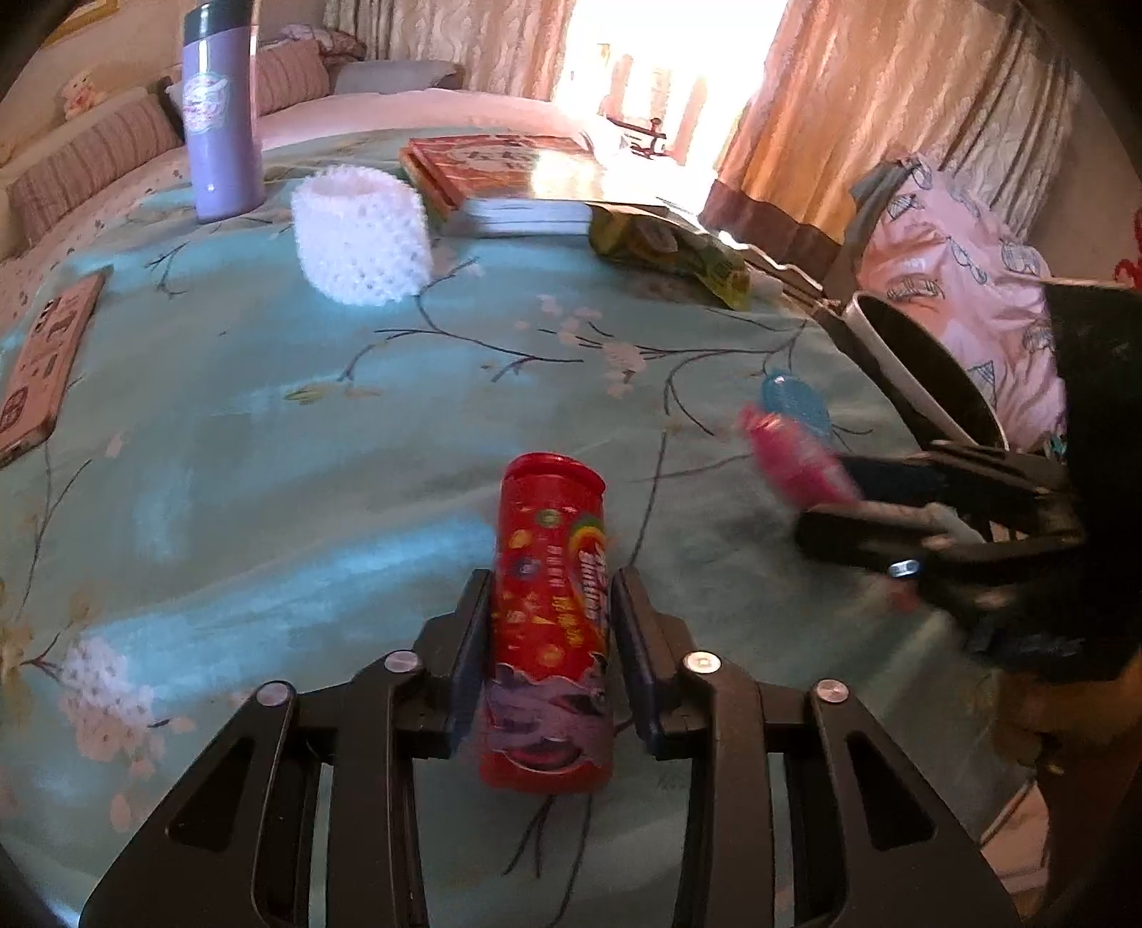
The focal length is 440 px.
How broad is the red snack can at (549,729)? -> 2.8 cm
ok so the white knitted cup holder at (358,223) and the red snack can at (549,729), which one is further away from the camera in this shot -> the white knitted cup holder
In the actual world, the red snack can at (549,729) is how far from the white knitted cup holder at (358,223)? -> 19.5 cm
